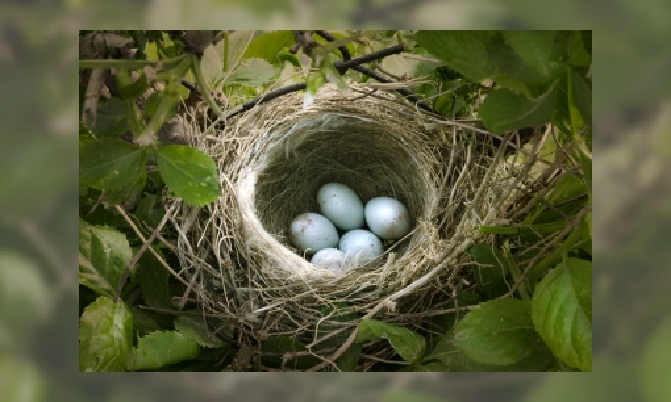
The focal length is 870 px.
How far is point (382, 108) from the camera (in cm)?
45.0
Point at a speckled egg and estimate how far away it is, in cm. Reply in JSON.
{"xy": [312, 233], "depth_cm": 50.1}
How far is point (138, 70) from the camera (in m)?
0.307
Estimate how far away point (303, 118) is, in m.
0.458
